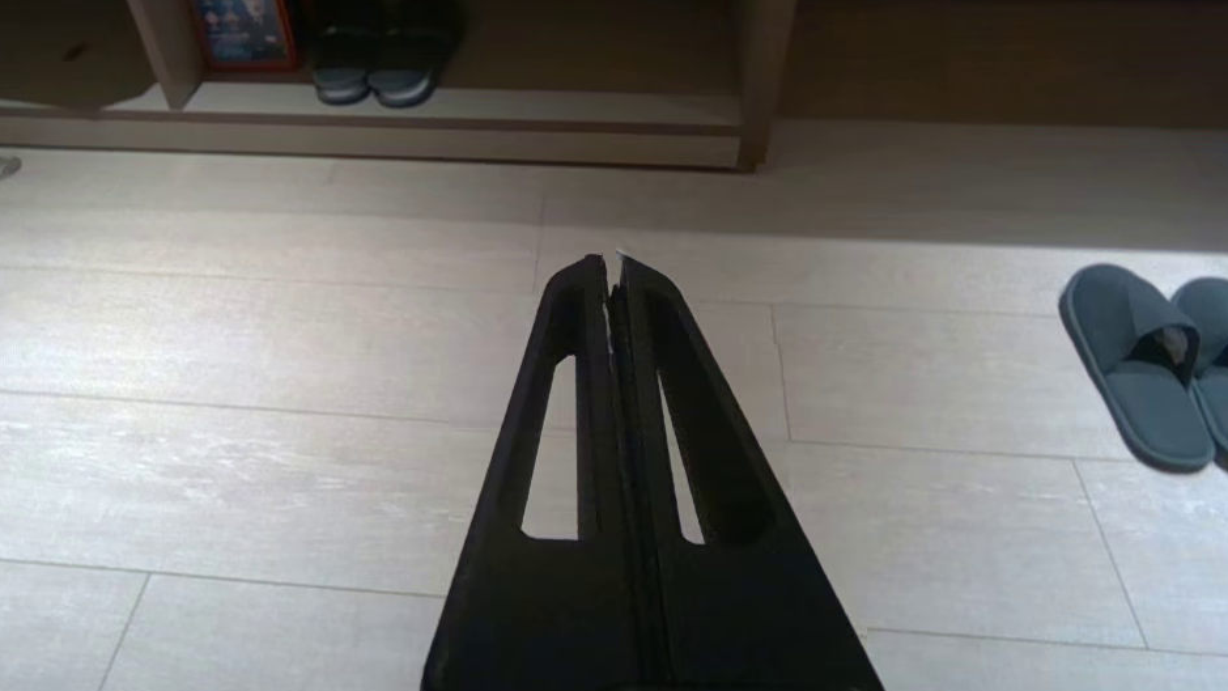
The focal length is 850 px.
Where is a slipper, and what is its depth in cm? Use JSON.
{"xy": [1134, 334], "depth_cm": 91.2}
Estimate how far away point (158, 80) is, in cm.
116.5
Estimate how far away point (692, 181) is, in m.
1.167
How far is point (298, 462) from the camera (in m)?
0.881
